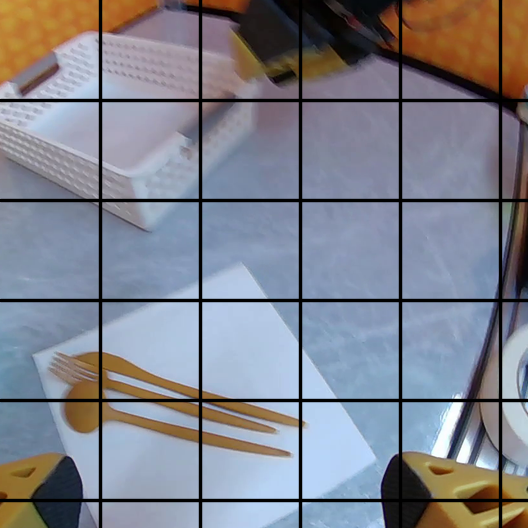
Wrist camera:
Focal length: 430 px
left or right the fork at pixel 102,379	left
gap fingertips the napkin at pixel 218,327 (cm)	25.0
